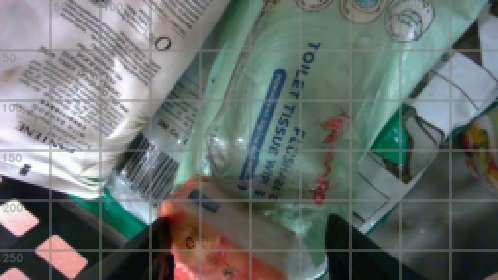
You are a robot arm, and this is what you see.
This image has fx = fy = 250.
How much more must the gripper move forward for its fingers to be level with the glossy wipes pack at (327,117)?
The remaining forward travel before the fingers are even with the glossy wipes pack at (327,117) is 1.5 cm.
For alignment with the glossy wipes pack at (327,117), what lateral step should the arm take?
The side-to-side move that centers the gripper on the glossy wipes pack at (327,117) is 2.9 cm right.
